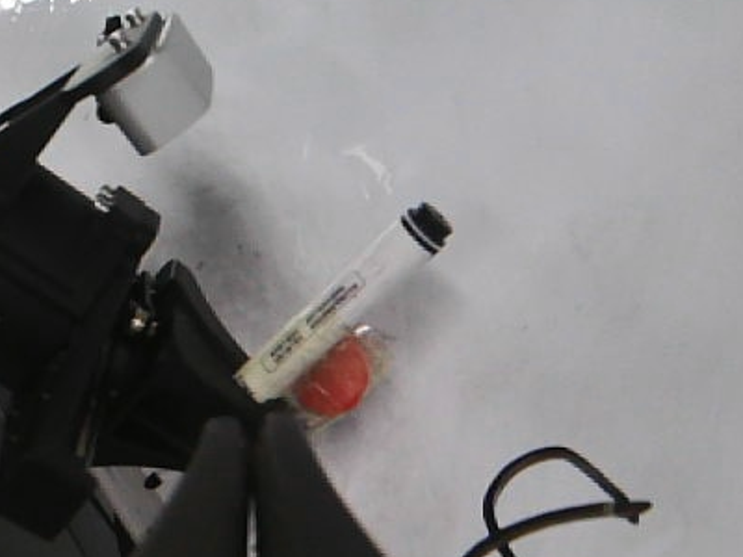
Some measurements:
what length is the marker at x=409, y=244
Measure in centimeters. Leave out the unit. 8.1
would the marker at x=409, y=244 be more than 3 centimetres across no
